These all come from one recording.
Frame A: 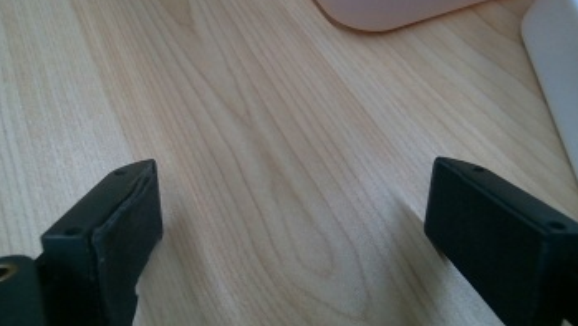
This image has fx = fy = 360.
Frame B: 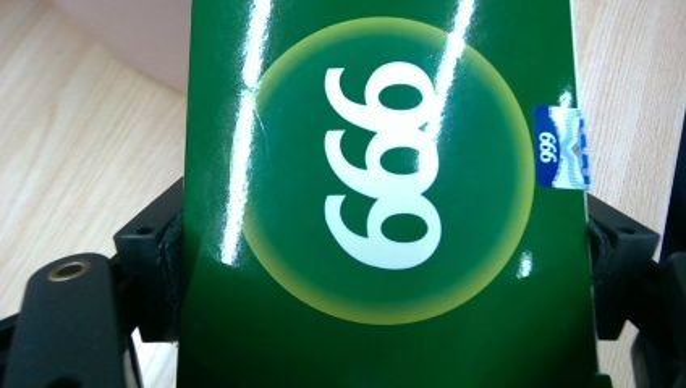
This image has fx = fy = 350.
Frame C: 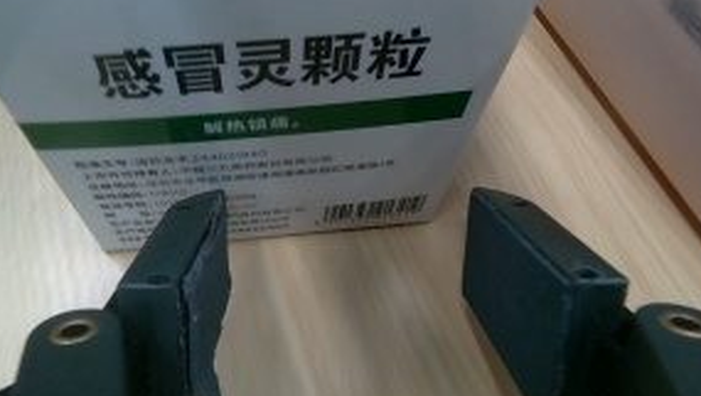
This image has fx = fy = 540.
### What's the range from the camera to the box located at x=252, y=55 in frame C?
about 2.5 in

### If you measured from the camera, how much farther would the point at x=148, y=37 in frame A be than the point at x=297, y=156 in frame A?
about 0.8 in

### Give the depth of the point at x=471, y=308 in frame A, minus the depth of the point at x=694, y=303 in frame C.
-1.2 in

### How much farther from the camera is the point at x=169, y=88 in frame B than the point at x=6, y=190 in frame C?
4.2 in

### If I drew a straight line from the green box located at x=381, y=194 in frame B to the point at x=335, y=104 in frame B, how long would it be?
about 0.8 in

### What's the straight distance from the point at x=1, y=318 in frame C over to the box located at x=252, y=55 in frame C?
about 3.4 in

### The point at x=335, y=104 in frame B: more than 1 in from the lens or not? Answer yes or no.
yes

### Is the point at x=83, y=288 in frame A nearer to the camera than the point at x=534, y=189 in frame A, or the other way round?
the point at x=83, y=288 in frame A

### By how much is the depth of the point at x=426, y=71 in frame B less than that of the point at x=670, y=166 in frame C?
2.6 in

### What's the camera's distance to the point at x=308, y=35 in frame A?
about 5.5 in

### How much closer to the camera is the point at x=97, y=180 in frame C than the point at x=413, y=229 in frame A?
1.0 in

